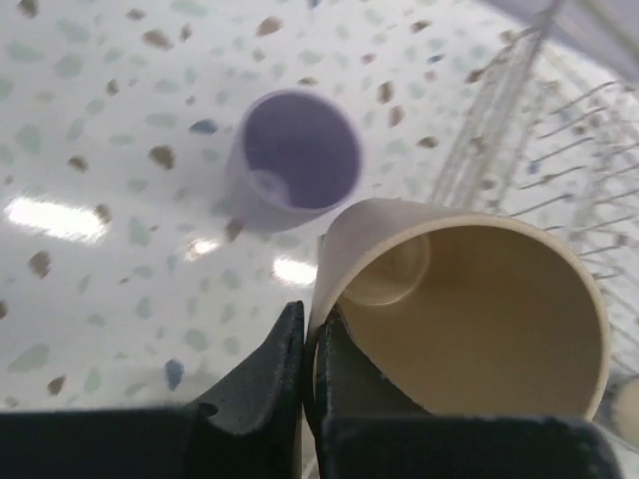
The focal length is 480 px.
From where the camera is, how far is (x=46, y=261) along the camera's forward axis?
0.324m

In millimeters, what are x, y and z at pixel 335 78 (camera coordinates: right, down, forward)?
(14, -140, 408)

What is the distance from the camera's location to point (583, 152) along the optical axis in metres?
0.513

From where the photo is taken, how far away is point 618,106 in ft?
1.766

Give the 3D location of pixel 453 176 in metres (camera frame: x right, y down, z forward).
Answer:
(0.128, -0.060, 0.447)

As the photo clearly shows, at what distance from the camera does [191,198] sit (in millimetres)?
359

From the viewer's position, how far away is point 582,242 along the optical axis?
0.504m

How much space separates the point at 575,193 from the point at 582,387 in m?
0.435

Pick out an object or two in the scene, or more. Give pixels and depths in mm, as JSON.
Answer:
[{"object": "beige tumbler", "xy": [482, 313], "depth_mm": 178}, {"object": "lavender cup", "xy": [300, 161], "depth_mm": 359}]

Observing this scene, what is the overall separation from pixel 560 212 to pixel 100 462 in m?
0.539

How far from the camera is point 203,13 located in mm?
370

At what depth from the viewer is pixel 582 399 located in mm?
131

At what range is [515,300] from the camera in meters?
0.162

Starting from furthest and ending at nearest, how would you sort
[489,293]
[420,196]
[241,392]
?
[420,196] → [489,293] → [241,392]

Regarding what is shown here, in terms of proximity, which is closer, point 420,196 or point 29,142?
point 29,142

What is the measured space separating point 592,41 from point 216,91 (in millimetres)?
429

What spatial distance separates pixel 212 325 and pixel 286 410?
0.984ft

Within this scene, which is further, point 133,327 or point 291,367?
point 133,327
